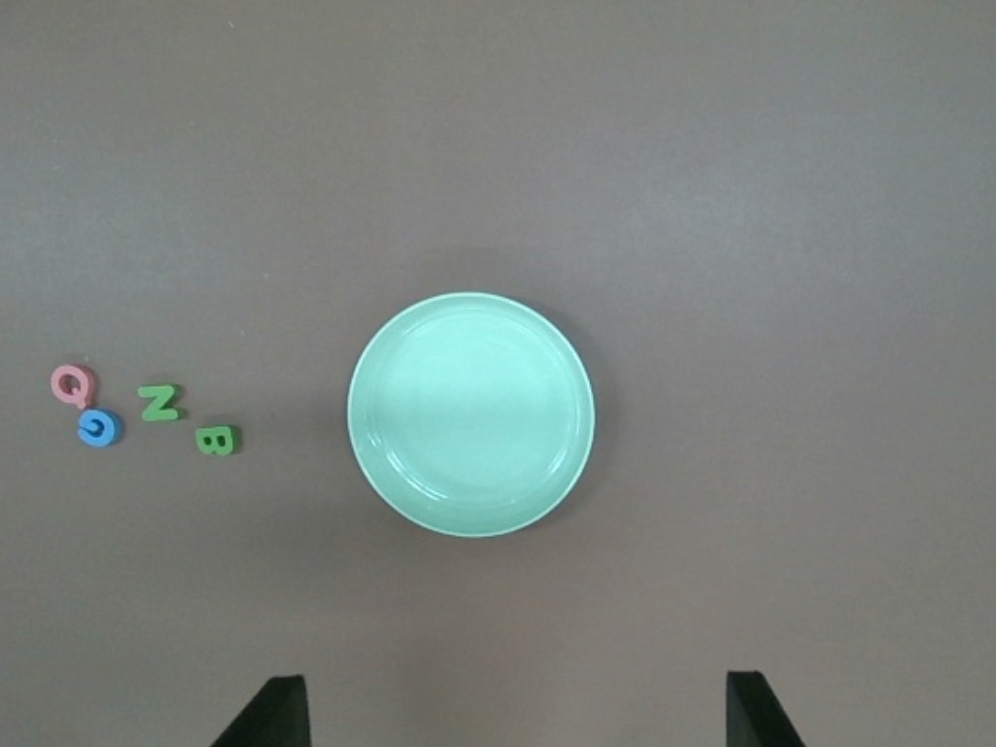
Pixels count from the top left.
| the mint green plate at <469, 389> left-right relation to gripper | left |
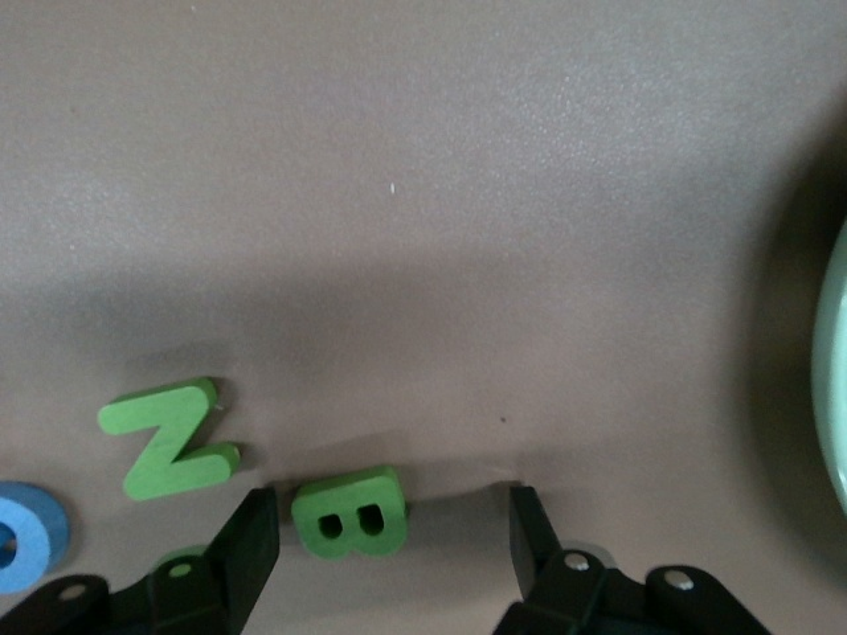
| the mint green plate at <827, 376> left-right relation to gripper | right |
